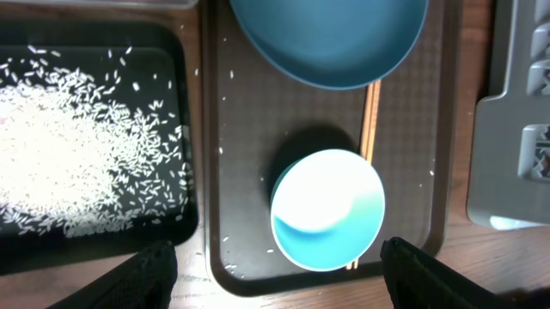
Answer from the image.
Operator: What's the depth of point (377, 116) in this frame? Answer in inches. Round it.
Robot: That's 13 inches.
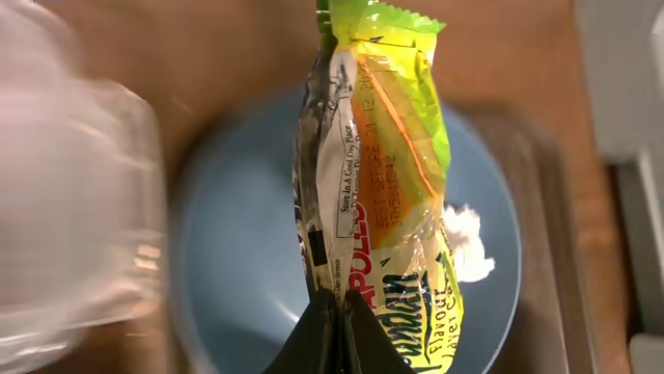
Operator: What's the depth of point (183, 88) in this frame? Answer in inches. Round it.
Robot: That's 9 inches.
